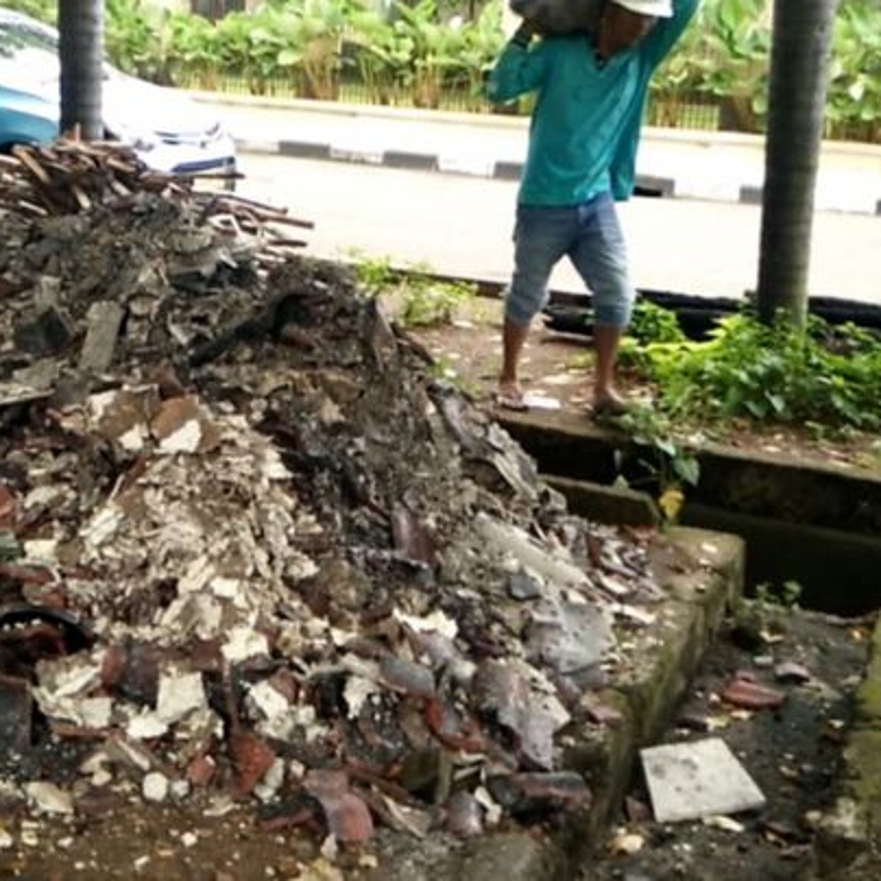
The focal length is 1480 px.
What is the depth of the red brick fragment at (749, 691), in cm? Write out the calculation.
Edge pixels: (723, 687), (782, 703)
Real size ≈ 17.4 cm
Size in the image = √((782 − 723)² + (703 − 687)²) = 61 px
Distance = focal length × real size / size in the image = 1480 × 17.4 / 61 = 422.2 cm
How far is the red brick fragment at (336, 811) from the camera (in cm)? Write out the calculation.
Edge pixels: (318, 769), (362, 845)
Real size ≈ 17.9 cm
Size in the image = √((362 − 318)² + (845 − 769)²) = 88 px
Distance = focal length × real size / size in the image = 1480 × 17.9 / 88 = 301.0 cm
